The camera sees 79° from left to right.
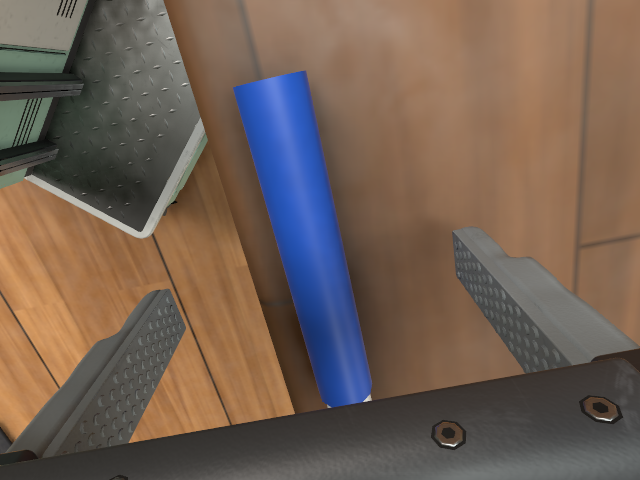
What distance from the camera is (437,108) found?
14.8 cm

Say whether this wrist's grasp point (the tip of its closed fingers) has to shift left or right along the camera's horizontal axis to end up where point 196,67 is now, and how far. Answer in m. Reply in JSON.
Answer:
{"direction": "left", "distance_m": 0.043}

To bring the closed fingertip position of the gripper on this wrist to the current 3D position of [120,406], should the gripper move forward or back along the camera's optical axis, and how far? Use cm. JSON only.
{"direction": "back", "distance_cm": 4.4}

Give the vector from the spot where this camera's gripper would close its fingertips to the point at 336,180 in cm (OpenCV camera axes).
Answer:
(1.0, -4.1, 0.7)

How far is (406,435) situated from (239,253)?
3.316 feet

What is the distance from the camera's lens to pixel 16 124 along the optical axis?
0.643 meters

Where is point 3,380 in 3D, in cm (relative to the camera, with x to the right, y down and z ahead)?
(-98.6, 43.8, 120.0)

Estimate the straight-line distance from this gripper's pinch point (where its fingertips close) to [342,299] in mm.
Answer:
15

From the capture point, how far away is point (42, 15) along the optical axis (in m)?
0.562

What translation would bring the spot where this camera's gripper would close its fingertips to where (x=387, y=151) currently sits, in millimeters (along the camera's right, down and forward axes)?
(30, -52, 3)

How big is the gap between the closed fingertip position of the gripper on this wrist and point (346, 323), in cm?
2.4

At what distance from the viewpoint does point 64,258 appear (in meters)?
1.040

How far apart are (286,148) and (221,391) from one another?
125.0 cm

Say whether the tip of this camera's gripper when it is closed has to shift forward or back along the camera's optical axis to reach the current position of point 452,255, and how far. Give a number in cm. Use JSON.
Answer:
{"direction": "forward", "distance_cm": 2.1}

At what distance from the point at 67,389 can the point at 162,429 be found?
4.597ft

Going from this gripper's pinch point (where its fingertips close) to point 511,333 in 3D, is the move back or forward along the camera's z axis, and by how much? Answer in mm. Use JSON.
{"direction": "back", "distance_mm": 47}

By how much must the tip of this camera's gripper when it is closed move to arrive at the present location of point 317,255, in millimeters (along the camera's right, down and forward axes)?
(2, -11, -7)

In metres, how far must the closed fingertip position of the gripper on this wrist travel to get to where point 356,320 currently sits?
0.030

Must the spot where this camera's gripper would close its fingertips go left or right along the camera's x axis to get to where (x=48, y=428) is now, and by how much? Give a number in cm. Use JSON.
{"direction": "left", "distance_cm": 6.1}

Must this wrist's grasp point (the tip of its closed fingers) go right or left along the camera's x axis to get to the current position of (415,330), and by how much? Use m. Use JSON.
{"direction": "right", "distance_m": 0.050}
